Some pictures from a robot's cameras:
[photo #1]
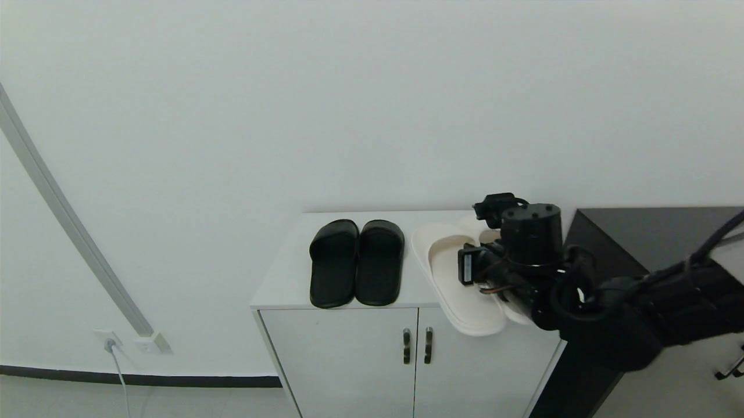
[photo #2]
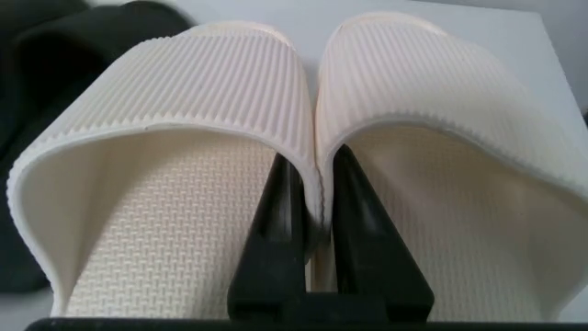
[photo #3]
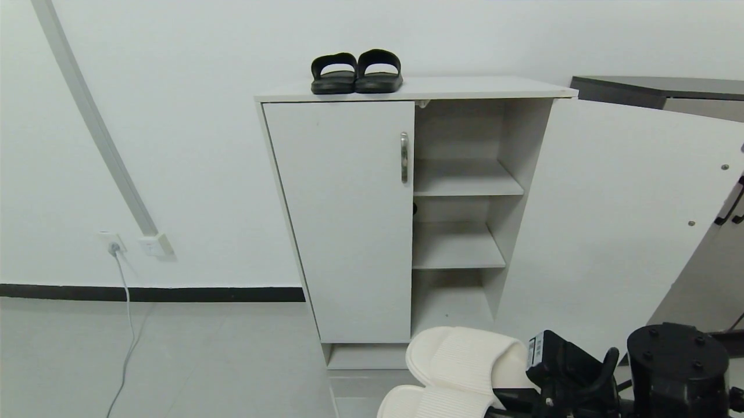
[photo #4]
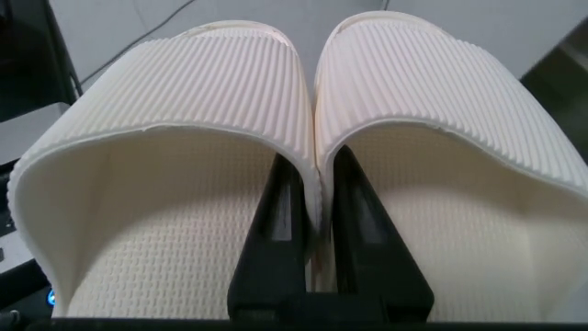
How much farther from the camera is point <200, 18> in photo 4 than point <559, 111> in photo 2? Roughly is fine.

26 inches

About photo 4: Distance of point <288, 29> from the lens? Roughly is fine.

35 inches

